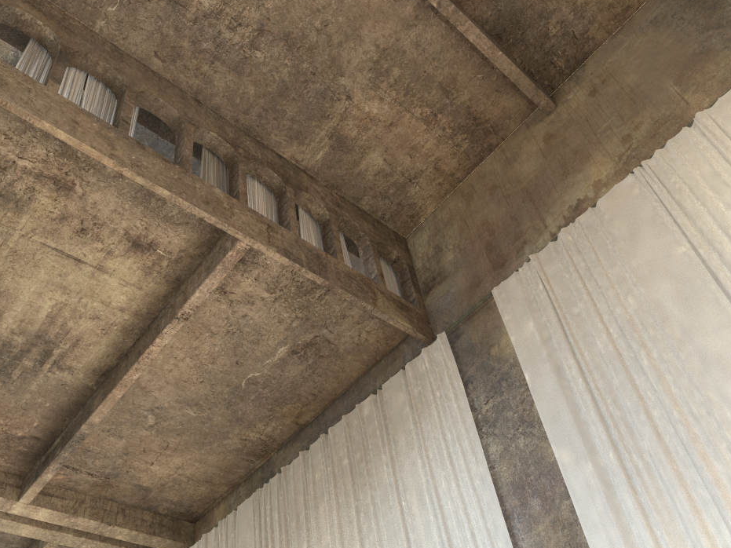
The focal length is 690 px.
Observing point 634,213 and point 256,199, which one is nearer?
point 634,213

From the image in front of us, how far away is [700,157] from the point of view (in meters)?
8.50

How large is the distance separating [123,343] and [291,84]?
187 inches

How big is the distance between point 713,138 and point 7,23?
28.8 ft

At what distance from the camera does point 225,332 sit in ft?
36.1

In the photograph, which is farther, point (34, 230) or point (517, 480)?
point (34, 230)

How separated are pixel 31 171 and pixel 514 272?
6530mm

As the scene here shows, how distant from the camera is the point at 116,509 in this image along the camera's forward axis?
13422 mm

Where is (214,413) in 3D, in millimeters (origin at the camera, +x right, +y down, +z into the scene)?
(-2709, 2491, 12199)

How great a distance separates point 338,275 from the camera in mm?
10219

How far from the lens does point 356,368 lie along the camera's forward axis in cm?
1196

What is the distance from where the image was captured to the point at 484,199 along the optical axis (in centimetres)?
1175

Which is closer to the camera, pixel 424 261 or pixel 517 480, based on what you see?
pixel 517 480

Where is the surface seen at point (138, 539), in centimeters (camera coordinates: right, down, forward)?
(-464, 540, 1355)

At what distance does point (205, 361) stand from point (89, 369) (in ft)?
5.99

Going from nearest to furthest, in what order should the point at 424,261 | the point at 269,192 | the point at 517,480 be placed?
the point at 517,480 < the point at 269,192 < the point at 424,261

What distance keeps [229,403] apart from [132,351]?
6.90ft

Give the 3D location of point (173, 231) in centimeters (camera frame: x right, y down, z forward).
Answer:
(-263, -56, 968)

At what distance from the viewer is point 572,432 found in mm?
7979

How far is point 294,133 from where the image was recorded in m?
11.5

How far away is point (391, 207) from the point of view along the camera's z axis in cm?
1263

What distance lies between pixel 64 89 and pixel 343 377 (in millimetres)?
6068

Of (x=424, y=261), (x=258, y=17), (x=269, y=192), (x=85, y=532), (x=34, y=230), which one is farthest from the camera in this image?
(x=85, y=532)
